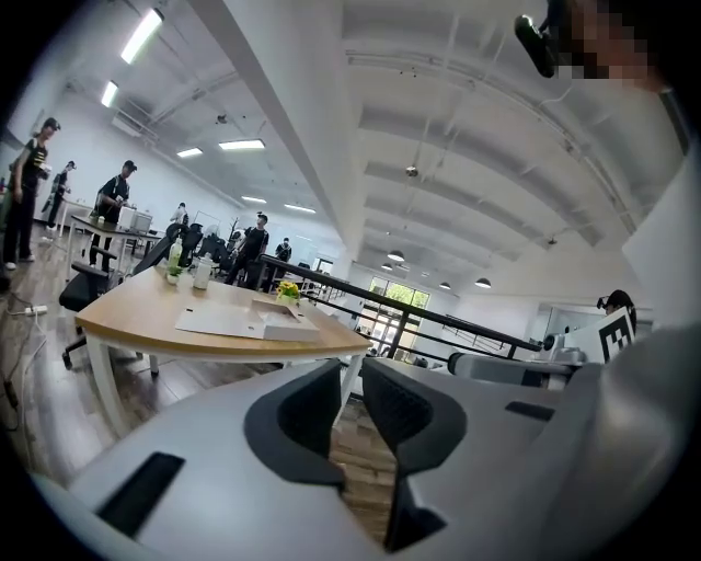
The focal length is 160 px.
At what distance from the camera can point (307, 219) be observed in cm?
542.1

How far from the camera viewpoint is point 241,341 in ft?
1.509

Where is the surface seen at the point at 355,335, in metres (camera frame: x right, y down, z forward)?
(0.020, 0.322, 0.944)

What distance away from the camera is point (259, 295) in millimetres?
1073

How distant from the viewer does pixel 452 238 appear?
16.105 ft

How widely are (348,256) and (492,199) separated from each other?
4.376 metres

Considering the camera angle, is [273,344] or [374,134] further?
[374,134]

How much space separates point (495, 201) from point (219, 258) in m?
6.784

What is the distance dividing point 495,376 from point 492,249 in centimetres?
632.0

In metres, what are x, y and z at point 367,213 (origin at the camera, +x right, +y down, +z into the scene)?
(0.518, -2.279, 5.282)

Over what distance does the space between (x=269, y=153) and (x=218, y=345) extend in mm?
4735

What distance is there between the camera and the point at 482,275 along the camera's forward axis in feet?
18.503

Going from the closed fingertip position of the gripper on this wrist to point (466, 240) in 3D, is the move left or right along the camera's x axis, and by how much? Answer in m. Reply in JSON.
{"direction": "right", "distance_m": 3.602}

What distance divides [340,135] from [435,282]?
5905 mm

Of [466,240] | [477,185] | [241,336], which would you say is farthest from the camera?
[466,240]

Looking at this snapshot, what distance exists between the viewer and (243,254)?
2.636m

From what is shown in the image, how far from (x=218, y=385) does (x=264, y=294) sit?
80.3 centimetres

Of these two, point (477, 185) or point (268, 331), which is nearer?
point (268, 331)

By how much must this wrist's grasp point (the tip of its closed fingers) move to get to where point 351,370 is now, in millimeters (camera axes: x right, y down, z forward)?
(-13, 467, 780)

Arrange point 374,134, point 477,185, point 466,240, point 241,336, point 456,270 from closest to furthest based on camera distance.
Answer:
point 241,336 < point 374,134 < point 477,185 < point 466,240 < point 456,270

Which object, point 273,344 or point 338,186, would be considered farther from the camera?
point 338,186

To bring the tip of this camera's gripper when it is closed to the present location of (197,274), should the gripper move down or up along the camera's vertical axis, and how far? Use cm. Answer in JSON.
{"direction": "up", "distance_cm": 8.9}

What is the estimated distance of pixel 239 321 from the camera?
57.8 cm

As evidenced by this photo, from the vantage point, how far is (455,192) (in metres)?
3.195

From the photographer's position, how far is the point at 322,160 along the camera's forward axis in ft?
5.825

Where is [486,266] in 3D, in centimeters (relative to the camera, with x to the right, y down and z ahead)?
(528.2, -56.5, 543.2)

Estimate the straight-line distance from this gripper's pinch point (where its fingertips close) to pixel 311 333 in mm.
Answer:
599
